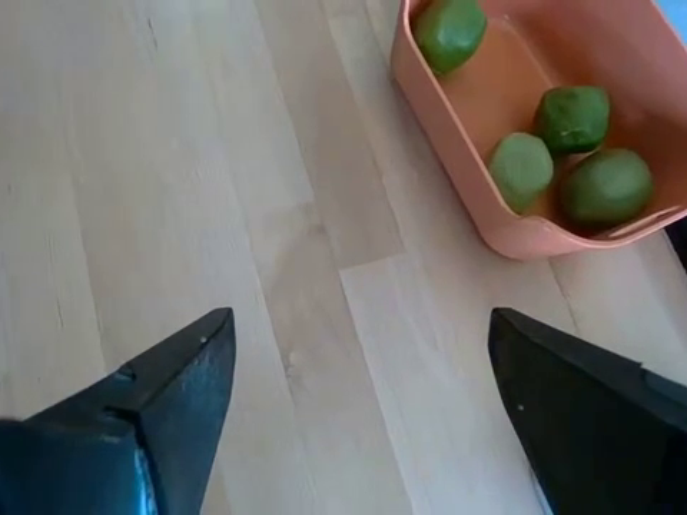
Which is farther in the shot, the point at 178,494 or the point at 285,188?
the point at 285,188

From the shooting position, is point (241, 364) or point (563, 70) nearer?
point (241, 364)

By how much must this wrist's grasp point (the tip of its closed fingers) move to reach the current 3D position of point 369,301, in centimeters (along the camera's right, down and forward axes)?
(1.1, 0.8, 17.1)

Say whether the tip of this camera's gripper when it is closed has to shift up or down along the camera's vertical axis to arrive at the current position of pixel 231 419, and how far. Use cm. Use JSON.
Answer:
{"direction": "down", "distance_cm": 6.9}

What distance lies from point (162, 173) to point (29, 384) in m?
0.136

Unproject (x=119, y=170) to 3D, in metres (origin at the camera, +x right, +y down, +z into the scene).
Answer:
(-0.135, -0.052, 0.272)

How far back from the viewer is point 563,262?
0.314 metres

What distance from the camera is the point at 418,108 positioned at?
306mm

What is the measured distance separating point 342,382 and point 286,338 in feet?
0.132

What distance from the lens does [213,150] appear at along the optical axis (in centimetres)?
28.8

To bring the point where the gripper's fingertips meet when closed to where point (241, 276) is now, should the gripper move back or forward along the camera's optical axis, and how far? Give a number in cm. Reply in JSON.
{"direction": "forward", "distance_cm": 15.9}

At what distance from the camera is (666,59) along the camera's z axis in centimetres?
28.8

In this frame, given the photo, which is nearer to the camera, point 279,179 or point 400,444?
point 400,444

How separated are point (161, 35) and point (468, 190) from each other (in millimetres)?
227

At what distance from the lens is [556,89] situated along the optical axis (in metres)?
0.305

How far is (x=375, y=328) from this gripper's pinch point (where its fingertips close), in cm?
16.9

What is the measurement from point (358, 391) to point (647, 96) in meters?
0.259

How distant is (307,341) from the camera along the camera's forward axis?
266mm

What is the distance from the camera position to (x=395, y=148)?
31.4 centimetres

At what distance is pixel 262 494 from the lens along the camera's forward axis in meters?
0.239

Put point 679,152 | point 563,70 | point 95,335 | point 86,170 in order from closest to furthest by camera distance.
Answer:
point 95,335
point 86,170
point 679,152
point 563,70

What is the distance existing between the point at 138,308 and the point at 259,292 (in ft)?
0.223

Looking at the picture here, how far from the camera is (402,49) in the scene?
11.41 inches

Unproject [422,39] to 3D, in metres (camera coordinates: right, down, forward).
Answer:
(0.050, -0.139, 0.299)

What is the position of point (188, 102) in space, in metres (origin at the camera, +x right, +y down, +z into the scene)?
(-0.100, -0.100, 0.293)

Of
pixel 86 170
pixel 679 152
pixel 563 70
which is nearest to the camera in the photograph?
pixel 86 170

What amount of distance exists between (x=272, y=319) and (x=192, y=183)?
0.097 meters
